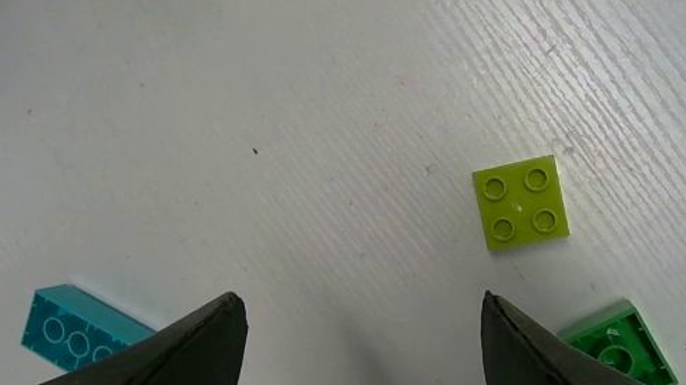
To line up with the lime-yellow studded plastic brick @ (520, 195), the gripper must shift right.
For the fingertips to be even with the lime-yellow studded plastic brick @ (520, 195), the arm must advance 2.7in.
